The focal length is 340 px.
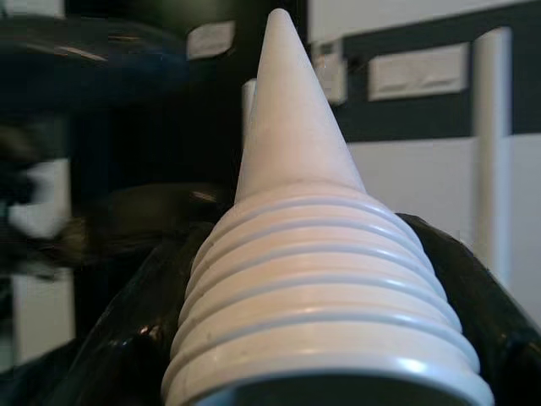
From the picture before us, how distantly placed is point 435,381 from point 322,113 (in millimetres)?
71

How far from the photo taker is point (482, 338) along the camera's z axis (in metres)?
0.060

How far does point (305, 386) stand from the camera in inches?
2.60

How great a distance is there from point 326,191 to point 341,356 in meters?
0.027

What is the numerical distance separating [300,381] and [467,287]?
3.6 cm

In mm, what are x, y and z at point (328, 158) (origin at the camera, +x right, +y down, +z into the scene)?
(13, -9, 79)

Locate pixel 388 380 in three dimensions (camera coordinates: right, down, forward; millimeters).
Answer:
(20, 32, 59)

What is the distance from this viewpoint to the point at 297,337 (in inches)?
2.01

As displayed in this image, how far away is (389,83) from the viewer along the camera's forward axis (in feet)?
1.862

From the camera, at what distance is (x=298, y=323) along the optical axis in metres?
0.053

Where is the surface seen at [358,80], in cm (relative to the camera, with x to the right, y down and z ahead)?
(15.4, -20.7, 59.5)

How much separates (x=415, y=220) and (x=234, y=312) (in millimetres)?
46

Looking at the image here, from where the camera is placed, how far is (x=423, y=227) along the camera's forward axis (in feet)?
0.247

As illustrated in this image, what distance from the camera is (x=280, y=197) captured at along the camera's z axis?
0.061 metres

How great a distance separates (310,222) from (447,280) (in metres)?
0.032

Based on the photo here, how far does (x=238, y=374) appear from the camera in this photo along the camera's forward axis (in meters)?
0.050

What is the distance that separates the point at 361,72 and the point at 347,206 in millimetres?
593

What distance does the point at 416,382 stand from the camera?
5.3 cm
